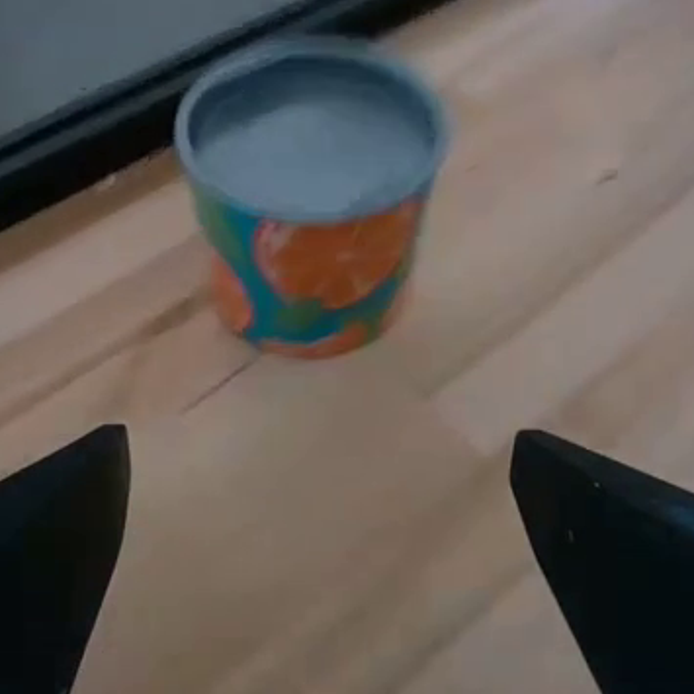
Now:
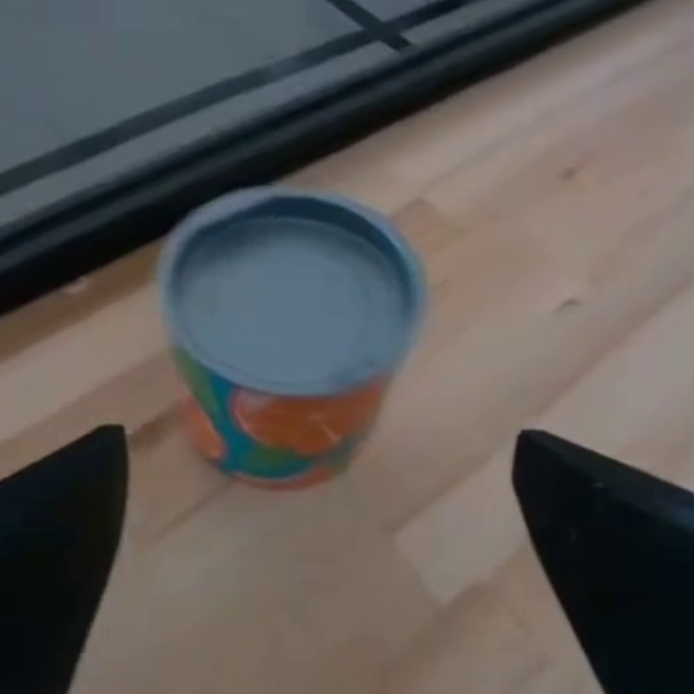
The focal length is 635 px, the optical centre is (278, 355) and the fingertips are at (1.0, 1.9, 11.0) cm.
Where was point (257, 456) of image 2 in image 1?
[284, 314]
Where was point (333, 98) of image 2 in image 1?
out of view
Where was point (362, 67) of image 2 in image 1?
out of view
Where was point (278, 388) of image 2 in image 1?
[300, 213]
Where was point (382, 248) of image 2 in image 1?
[400, 92]
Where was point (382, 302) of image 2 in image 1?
[404, 138]
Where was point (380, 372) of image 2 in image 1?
[407, 197]
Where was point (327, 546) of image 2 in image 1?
[363, 409]
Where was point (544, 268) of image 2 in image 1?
[580, 144]
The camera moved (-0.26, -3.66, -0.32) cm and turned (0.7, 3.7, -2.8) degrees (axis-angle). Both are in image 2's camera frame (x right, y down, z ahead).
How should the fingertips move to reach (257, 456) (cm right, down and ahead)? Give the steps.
Same point in image 1: (284, 314)
Lens distortion: small
Without the rotation = (284, 314) rotated by (-0.7, -3.7, 2.8) degrees = (245, 321)
Shift in y = 321 - 456 = -135 px
Pixels from centre = 321 - 355 = -34 px
Depth = (focal length · move down - pixels from centre · move ahead) / shift = (635 · (-3.66) - (-34) · (-0.32)) / (-135) = (-2324.1 - 10.88) / (-135) = -2334.98 / (-135) = 17.3 cm
Right of the camera = (x - centre x) · depth / focal length = (257 - 278) · 17.3 / 635 = -0.6 cm
Down from the camera = (y - centre y) · depth / focal length = (456 - 355) · 17.3 / 635 = 2.8 cm
From the fingertips = (right, down, depth) - fingertips = (-0.6, 2.8, 17.3) - (1.0, 1.9, 11.0) = (-1.6, 0.9, 6.3) cm
Between the fingers? no
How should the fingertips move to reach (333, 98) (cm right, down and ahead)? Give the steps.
Same point in image 1: out of view, so can't triangulate
Estimated depth ≈ 26.4 cm
Right of the camera = (x - centre x) · depth / focal length = (333 - 278) · 26.4 / 635 = 2.3 cm
Down from the camera = (y - centre y) · depth / focal length = (98 - 355) · 26.4 / 635 = -10.7 cm
From the fingertips = (right, down, depth) - fingertips = (2.3, -10.7, 26.4) - (1.0, 1.9, 11.0) = (1.3, -12.6, 15.4) cm
Between the fingers? no
